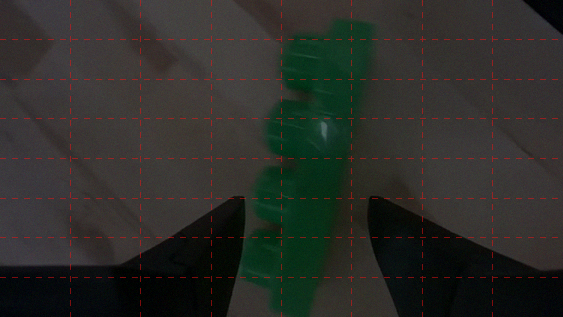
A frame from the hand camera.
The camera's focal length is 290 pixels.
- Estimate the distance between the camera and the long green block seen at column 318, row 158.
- about 11.1 centimeters
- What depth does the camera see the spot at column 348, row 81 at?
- about 10.9 centimeters
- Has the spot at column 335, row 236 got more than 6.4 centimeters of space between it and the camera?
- yes
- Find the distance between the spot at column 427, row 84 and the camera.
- about 14.1 centimeters
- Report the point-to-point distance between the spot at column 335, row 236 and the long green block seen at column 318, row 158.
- about 5.6 centimeters
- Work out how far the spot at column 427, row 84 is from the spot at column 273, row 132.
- about 8.3 centimeters
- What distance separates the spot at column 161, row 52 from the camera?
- about 15.4 centimeters
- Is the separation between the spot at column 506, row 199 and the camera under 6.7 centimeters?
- no
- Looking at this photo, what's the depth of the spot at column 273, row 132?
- about 12.4 centimeters
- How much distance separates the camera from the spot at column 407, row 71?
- about 14.2 centimeters
